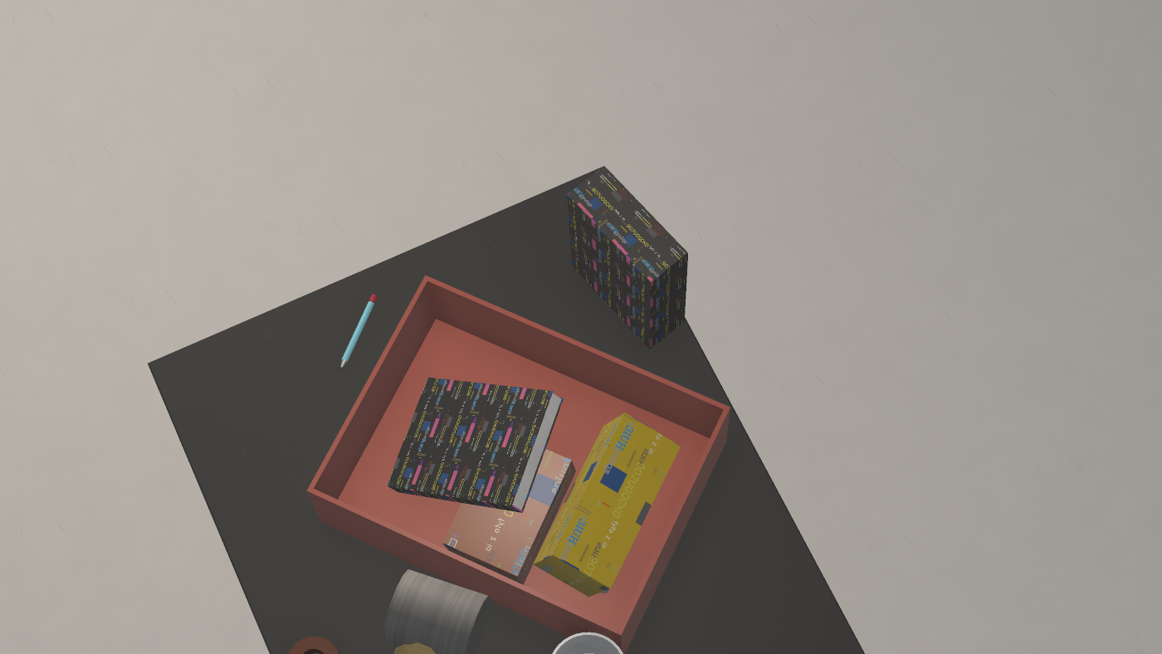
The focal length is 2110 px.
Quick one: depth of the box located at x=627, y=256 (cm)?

About 245 cm.

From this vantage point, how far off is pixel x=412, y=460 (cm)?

I'd estimate 250 cm.

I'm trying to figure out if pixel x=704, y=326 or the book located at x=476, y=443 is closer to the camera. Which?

The book located at x=476, y=443, it seems.

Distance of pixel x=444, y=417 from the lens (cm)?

Close to 250 cm.

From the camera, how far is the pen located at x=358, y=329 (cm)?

Roughly 263 cm from the viewpoint.

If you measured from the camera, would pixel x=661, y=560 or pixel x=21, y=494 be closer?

Pixel x=661, y=560.

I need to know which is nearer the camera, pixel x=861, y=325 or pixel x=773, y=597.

Pixel x=773, y=597 is closer.

